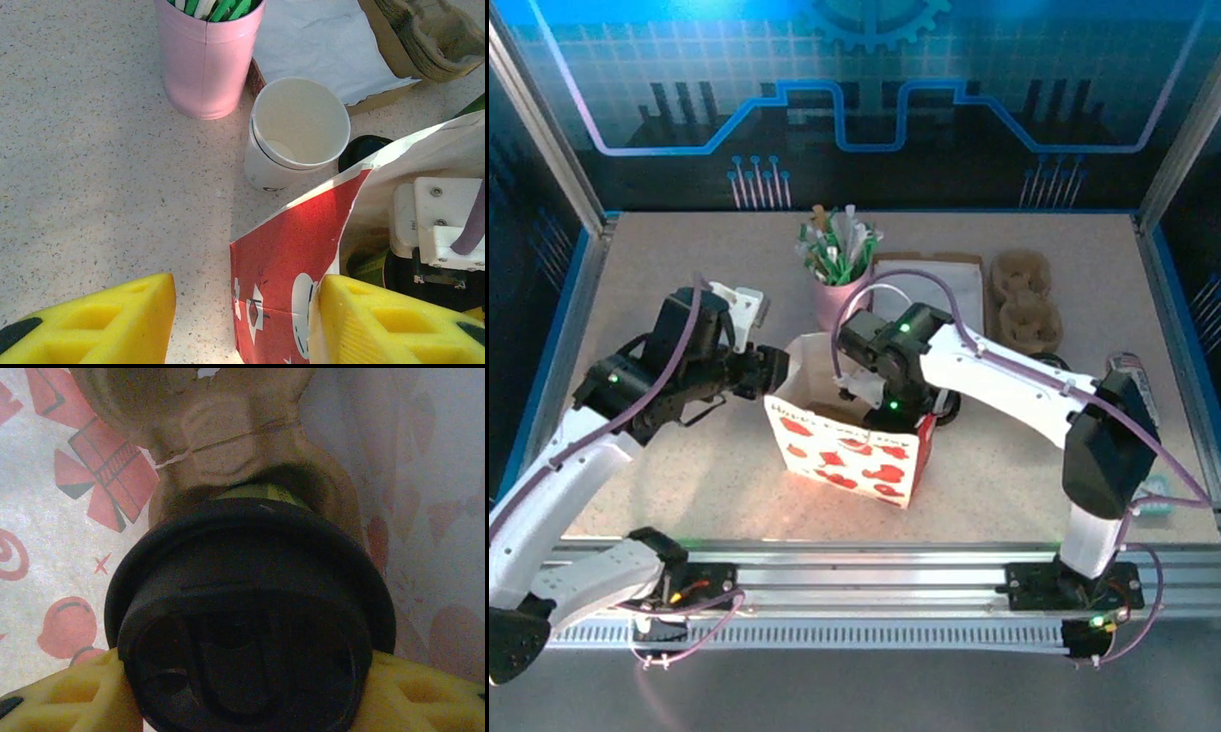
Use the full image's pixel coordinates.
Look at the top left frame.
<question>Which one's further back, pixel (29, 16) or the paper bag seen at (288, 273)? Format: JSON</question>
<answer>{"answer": "pixel (29, 16)"}</answer>
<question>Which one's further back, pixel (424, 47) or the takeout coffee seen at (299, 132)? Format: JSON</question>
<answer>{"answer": "pixel (424, 47)"}</answer>
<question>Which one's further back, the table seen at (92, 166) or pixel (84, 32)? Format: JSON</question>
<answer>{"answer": "pixel (84, 32)"}</answer>
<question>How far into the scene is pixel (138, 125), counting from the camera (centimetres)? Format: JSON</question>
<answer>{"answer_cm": 36.4}</answer>
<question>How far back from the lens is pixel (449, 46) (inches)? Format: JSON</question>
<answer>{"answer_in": 17.3}</answer>
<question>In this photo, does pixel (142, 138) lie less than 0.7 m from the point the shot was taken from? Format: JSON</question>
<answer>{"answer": true}</answer>
